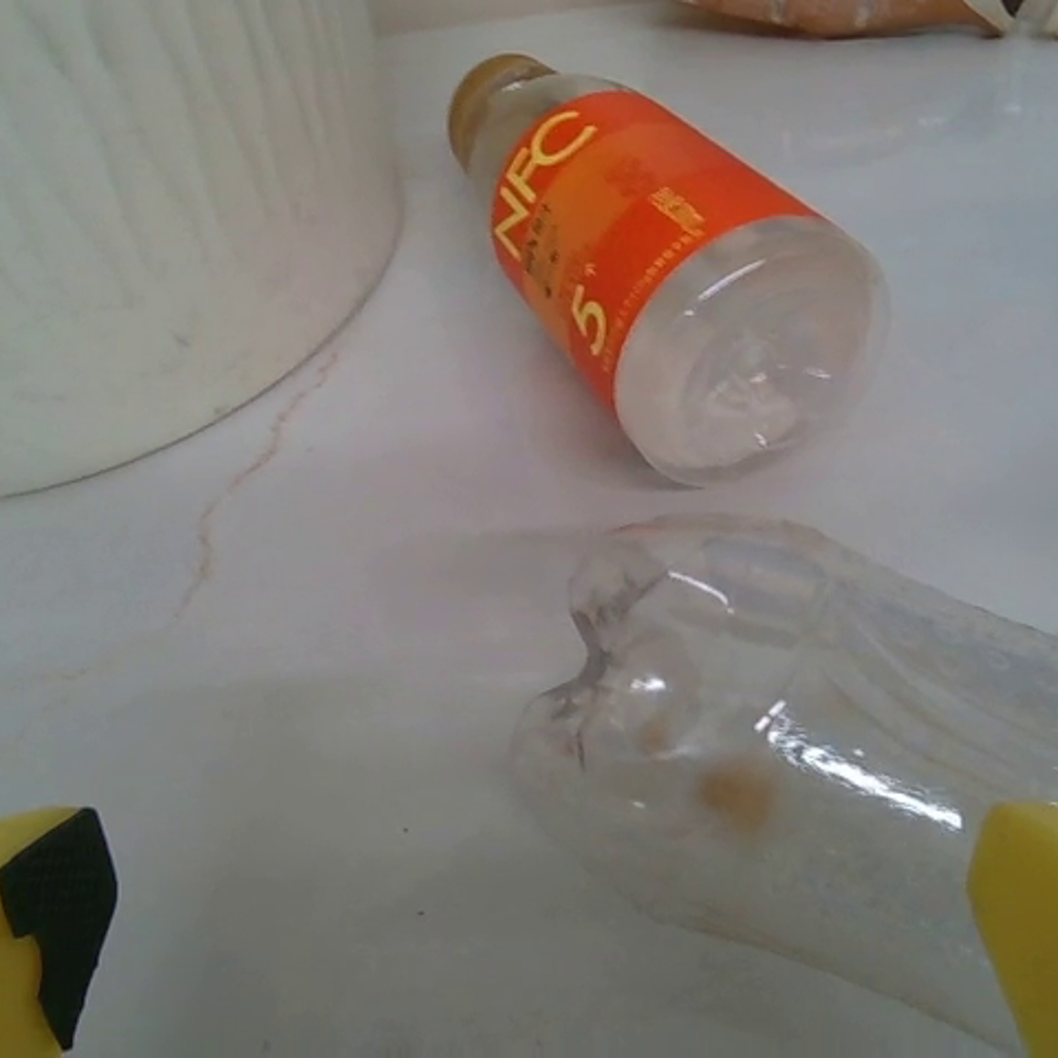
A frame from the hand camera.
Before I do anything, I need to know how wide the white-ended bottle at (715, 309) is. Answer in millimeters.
I'd say 53 millimeters.
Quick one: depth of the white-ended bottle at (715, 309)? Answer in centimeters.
16.4 centimeters.
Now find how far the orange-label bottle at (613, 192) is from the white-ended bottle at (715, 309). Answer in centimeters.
~3.6 centimeters
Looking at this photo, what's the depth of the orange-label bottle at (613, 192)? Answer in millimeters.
That's 178 millimeters.
